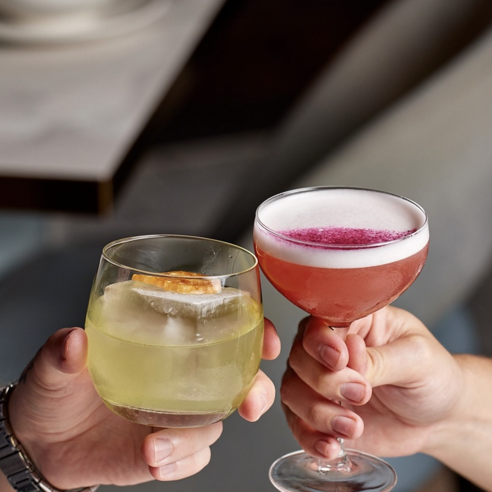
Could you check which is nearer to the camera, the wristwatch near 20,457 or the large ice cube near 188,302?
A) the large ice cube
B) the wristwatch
A) the large ice cube
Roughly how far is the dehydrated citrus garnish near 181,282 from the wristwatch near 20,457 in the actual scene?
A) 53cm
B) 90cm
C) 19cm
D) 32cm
C) 19cm
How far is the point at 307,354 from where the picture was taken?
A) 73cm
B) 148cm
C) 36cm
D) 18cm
A) 73cm
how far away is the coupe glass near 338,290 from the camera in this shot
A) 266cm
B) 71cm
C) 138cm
B) 71cm
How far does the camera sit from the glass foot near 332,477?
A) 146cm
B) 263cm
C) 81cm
C) 81cm
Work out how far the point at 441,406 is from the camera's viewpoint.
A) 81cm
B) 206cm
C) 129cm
A) 81cm
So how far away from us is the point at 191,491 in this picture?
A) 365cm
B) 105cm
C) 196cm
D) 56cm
B) 105cm
